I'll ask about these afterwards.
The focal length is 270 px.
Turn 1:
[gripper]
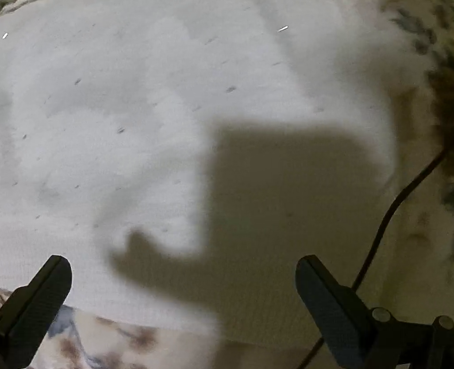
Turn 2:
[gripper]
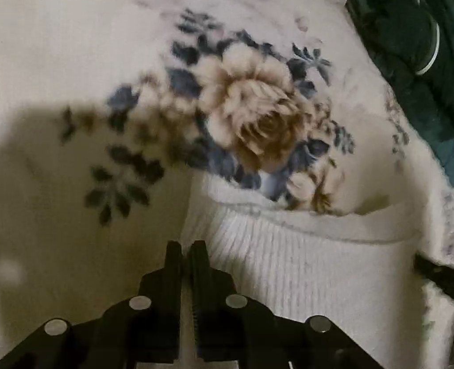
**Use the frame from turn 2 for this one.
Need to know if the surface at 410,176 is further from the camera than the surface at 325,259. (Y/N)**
Y.

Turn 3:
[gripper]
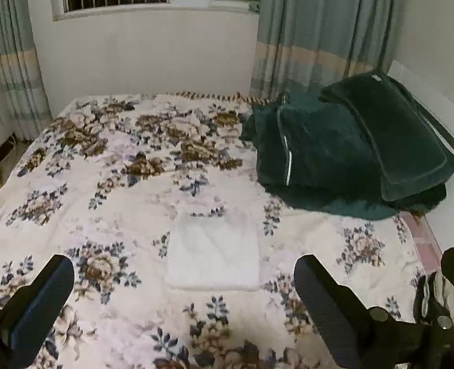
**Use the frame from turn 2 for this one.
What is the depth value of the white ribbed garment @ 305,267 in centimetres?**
17.3

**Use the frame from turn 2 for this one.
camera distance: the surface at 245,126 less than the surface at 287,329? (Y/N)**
N.

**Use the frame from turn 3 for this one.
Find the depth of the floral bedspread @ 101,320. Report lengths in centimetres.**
56.3

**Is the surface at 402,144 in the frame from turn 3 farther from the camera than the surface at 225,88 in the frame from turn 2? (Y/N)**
Y.

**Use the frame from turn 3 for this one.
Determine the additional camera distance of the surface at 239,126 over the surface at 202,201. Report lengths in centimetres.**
33.4

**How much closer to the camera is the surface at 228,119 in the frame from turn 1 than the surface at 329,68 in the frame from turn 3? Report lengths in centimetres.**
132.7

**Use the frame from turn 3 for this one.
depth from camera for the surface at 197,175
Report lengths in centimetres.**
100.5

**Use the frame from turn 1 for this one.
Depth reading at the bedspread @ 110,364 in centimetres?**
16.8

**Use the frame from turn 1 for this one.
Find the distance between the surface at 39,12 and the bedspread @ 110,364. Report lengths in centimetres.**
37.5

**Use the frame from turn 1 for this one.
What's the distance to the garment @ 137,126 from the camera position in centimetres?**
19.2

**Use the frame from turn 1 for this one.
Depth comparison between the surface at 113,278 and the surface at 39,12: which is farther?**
surface at 39,12

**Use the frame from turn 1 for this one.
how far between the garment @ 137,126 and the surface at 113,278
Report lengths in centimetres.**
11.6

